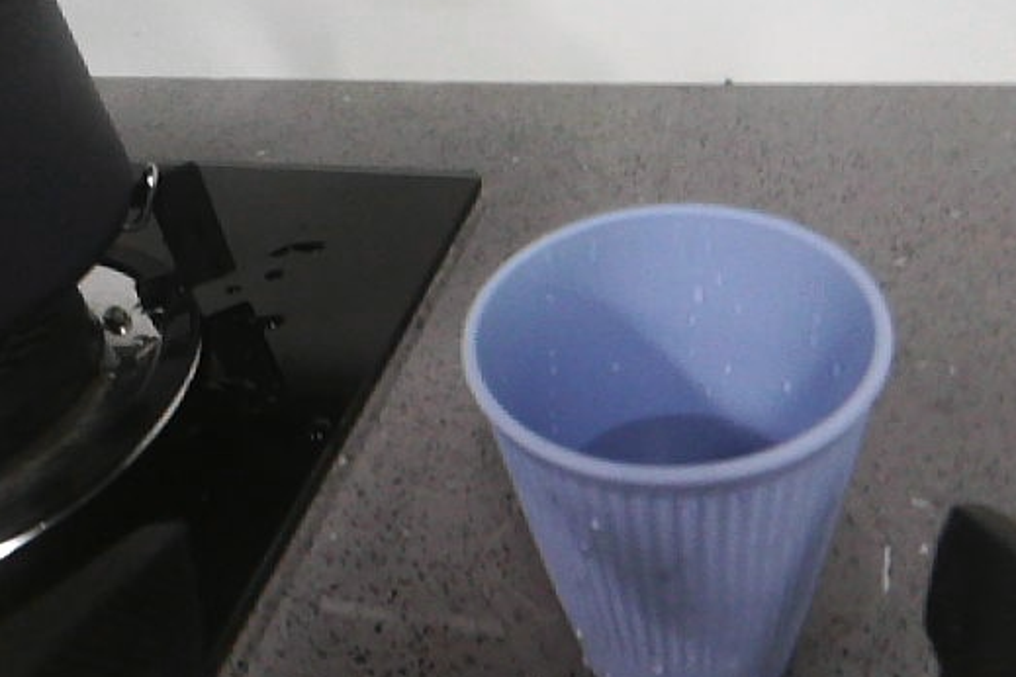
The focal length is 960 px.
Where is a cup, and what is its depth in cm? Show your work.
Pixel: (676, 364)
Endpoints: (577, 638), (724, 208)
Size in the image = √((724 - 577)² + (638 - 208)²) = 454 px
Actual size ≈ 10.6 cm
Distance from the camera = focal length × actual size / size in the image = 960 × 10.6 / 454 = 22.4 cm
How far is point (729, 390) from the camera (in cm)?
23.7
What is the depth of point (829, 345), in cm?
21.3
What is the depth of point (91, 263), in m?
0.30
